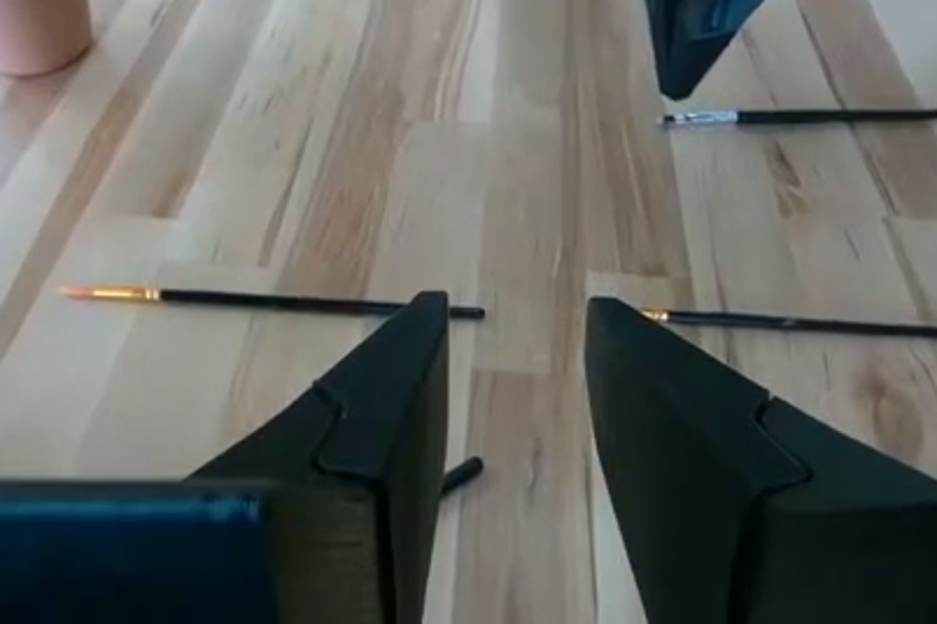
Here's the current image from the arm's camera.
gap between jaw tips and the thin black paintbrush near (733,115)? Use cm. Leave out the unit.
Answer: 30.5
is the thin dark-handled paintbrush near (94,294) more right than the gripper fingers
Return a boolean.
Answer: false
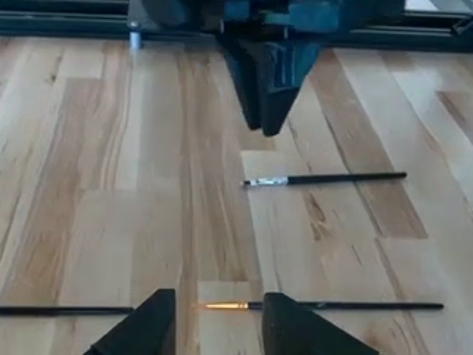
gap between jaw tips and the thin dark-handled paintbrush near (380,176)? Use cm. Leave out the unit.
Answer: 34.2
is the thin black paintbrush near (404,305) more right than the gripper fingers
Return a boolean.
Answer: true
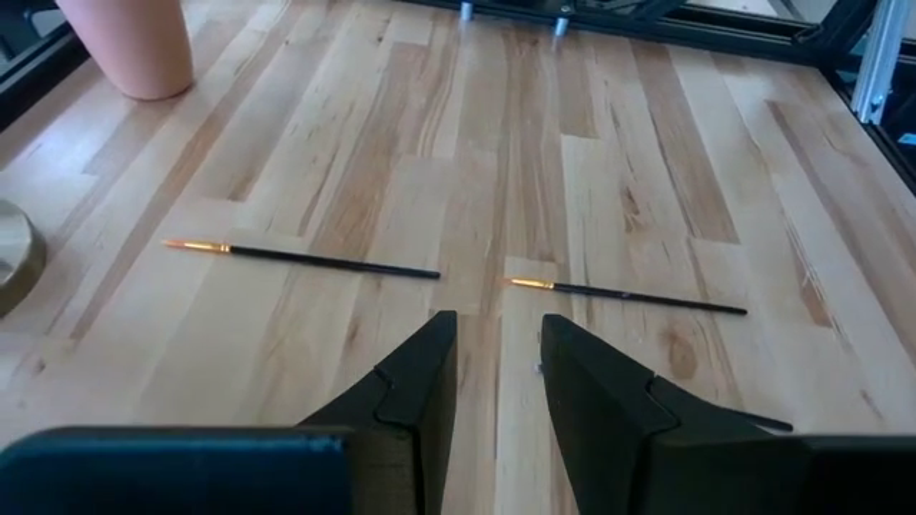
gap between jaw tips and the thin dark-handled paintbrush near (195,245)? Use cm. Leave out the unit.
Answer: 25.0
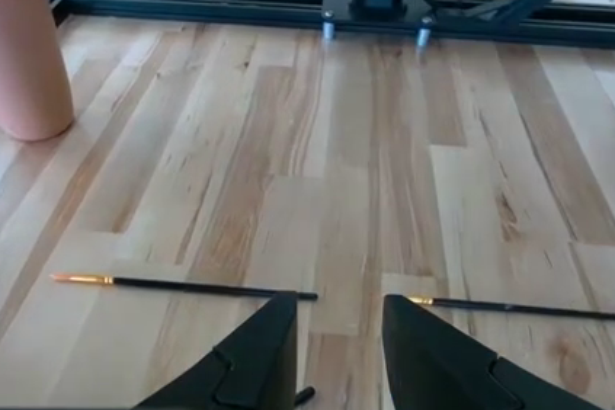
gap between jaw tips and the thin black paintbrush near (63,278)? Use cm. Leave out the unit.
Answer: 25.4
